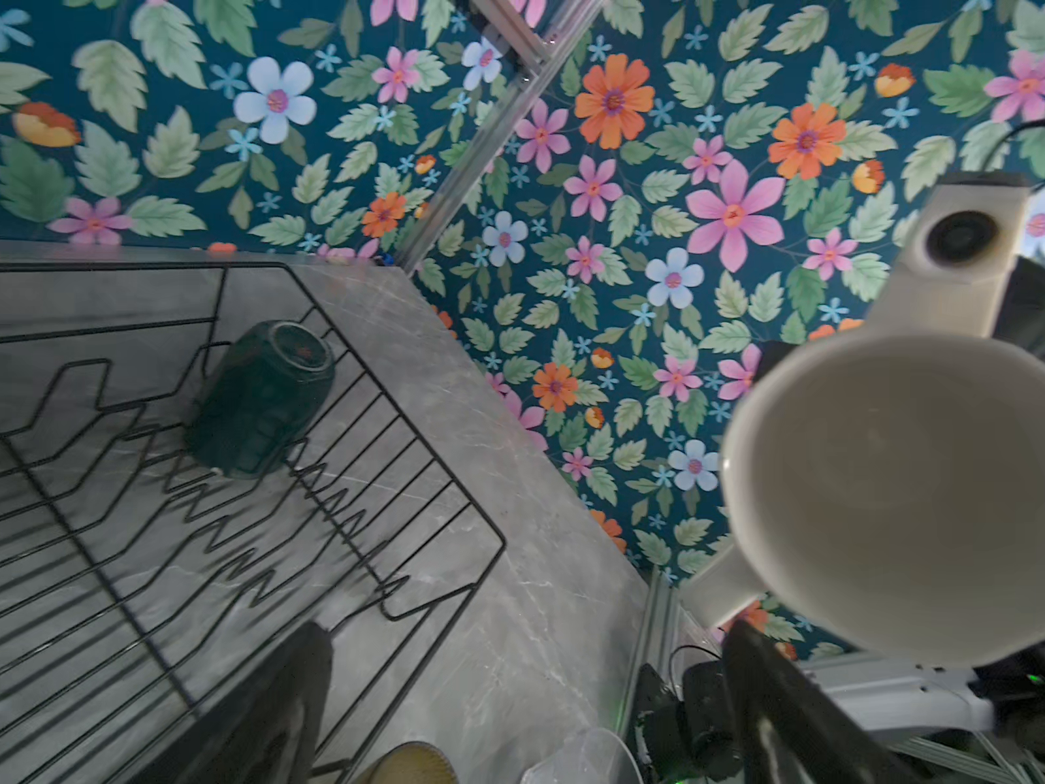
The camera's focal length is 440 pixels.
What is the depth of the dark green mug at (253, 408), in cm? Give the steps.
Real size ≈ 13.0 cm
Edges: (212, 468), (308, 330)
Size in pixels = sqrt((308 - 212)^2 + (468 - 330)^2) = 168 px
Depth = focal length * real size / size in pixels = 440 * 13.0 / 168 = 34.0 cm
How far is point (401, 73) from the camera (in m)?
0.544
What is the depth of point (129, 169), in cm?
41.8
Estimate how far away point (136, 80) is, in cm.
37.1
